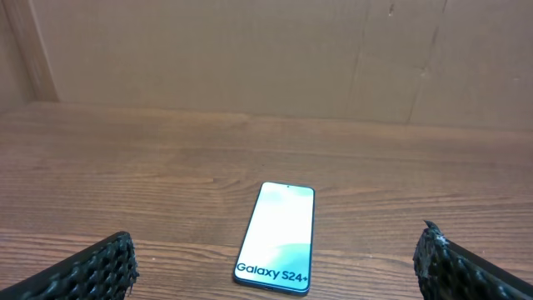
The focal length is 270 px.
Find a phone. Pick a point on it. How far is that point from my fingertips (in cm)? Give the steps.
Where the fingertips would meet: at (264, 246), depth ≈ 9.5 cm
Phone: at (272, 265), depth ≈ 27.1 cm
Ahead = object depth - fingertip depth = 27.1 - 9.5 = 17.6 cm
Right of the fingertips ≈ 0.7 cm
Down from the fingertips ≈ 8.1 cm
Distance = √(ahead² + right² + down²) = √(17.6² + 0.7² + 8.1²) = 19.4 cm
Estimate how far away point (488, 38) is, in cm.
52.7
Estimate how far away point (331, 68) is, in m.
0.563
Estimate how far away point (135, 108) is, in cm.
61.4
